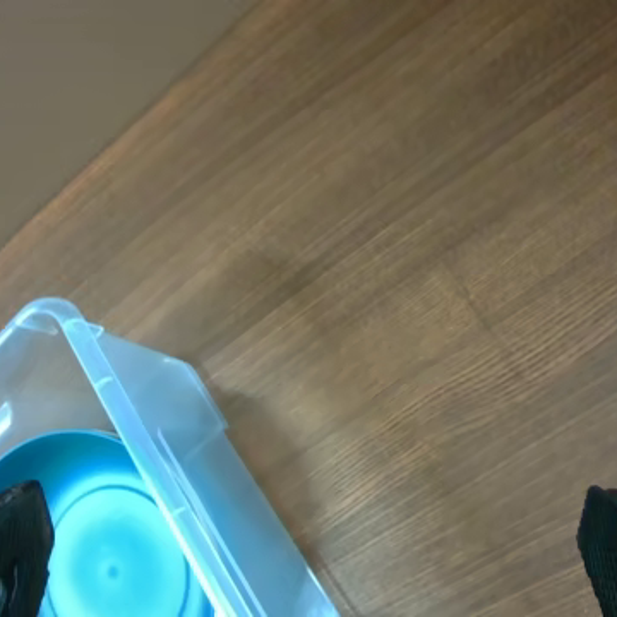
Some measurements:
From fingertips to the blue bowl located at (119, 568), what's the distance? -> 34.8 cm
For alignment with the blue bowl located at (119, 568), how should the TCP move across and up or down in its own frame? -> left by 14.5 cm, then down by 24.9 cm
